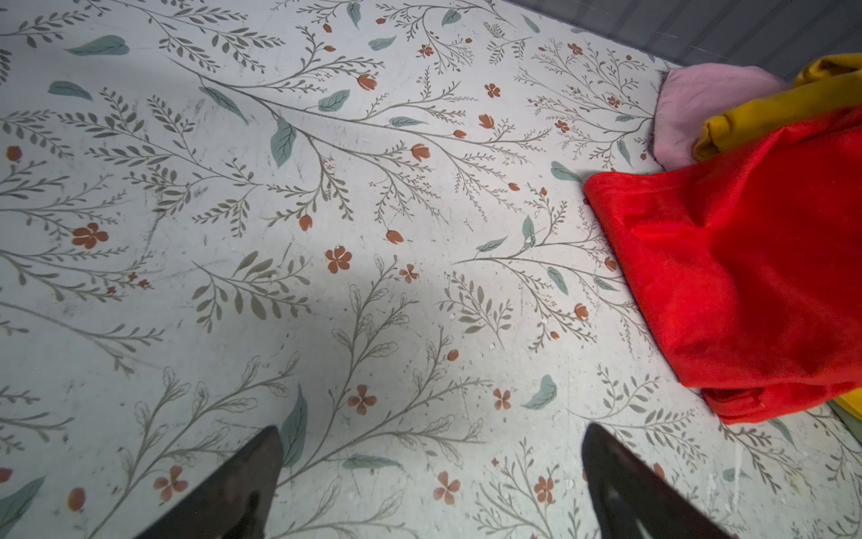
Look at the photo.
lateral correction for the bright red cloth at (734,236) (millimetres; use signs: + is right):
237
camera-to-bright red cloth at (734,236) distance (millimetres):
233
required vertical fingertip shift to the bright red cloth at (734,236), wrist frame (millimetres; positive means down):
-4
